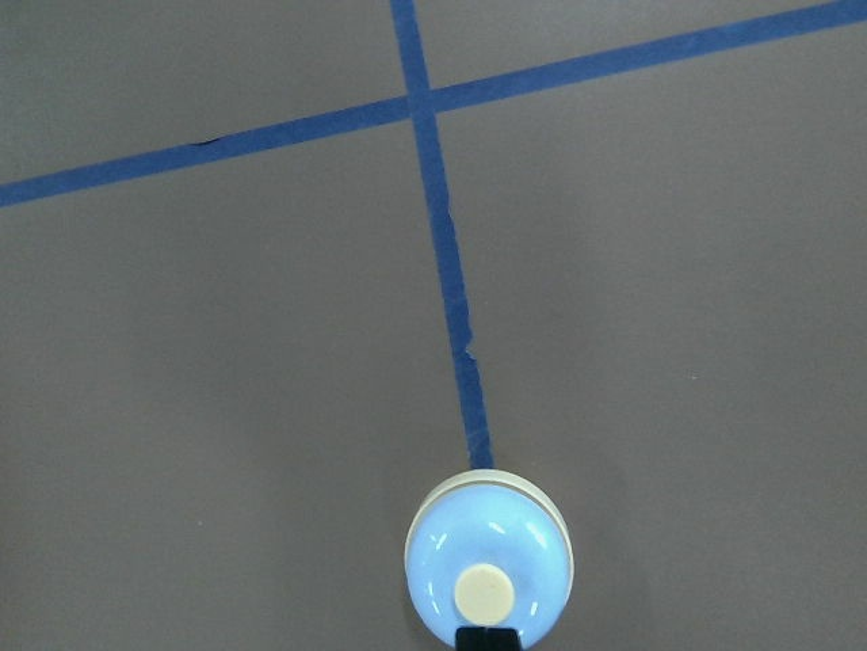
> From this photo, how wide is the button (cm)? Just the number.
1.8
